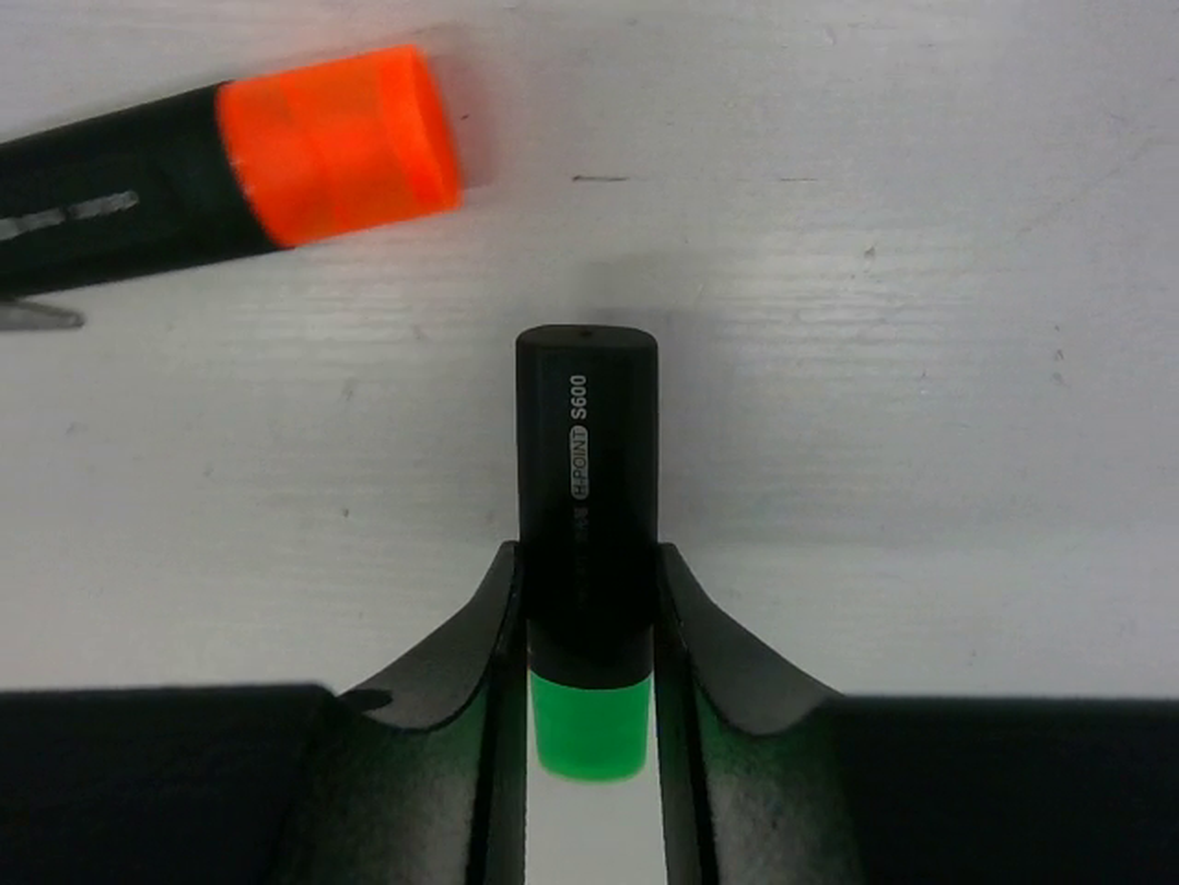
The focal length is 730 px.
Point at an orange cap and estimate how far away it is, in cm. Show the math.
Position in the image: (338, 146)
Edge pixels: (235, 171), (444, 121)
Apparent size = sqrt((444 - 235)^2 + (171 - 121)^2) = 215 px
Physical size: about 3.5 cm
Depth = focal length * physical size / apparent size = 730 * 3.5 / 215 = 11.9 cm
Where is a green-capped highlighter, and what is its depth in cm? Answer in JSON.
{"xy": [586, 378], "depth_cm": 11.9}
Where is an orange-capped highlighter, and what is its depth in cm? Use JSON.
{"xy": [291, 157], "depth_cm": 11.6}
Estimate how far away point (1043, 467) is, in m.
0.154
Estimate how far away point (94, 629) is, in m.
0.189
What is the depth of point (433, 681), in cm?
8.0
